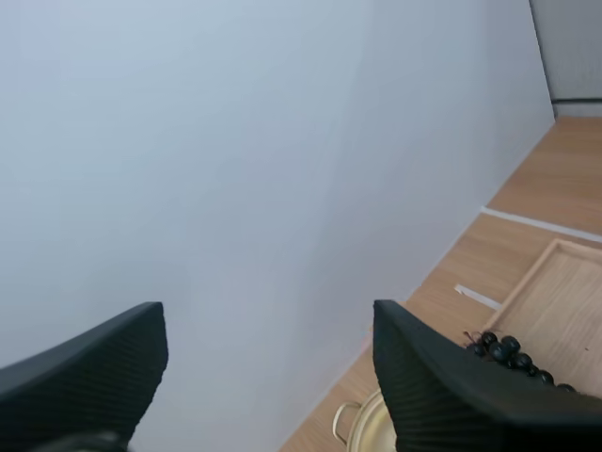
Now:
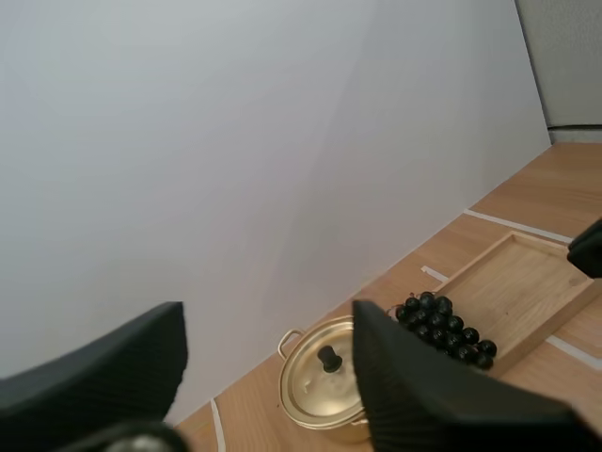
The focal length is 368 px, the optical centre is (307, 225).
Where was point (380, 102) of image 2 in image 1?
[393, 111]
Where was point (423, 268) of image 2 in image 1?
[458, 288]
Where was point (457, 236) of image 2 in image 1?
[484, 244]
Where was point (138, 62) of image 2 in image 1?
[85, 124]
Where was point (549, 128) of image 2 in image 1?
[553, 101]
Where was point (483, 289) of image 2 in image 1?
[544, 316]
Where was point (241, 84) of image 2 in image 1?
[231, 124]
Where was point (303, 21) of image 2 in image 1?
[296, 25]
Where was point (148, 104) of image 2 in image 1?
[111, 180]
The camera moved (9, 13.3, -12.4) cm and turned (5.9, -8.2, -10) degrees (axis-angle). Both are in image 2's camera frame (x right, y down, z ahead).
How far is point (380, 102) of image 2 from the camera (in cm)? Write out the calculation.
In image 1: (393, 111)
Lens distortion: small
Corrected for the turn = (393, 111) rotated by (-5.9, 8.2, 10) degrees = (464, 168)
Disparity in x = 464 − 380 = 84 px
Pixels from centre = 464 − 307 = 157 px
Depth = (focal length × move right − pixels from centre × move ahead) / disparity = (368 × 9 − 157 × (-12.4)) / 84 = (3312 − (-1946.8)) / 84 = 5258.8 / 84 = 62.6 cm
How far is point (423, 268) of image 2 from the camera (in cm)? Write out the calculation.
In image 1: (458, 288)
Lens distortion: small
Corrected for the turn = (458, 288) rotated by (-5.9, 8.2, 10) degrees = (511, 367)
Disparity in y = 367 − 268 = 99 px
Pixels from centre = 367 − 225 = 142 px
Depth = (focal length × move down − pixels from centre × move ahead) / disparity = (368 × 13.3 − 142 × (-12.4)) / 99 = (4894.4 − (-1760.8)) / 99 = 6655.2 / 99 = 67.2 cm
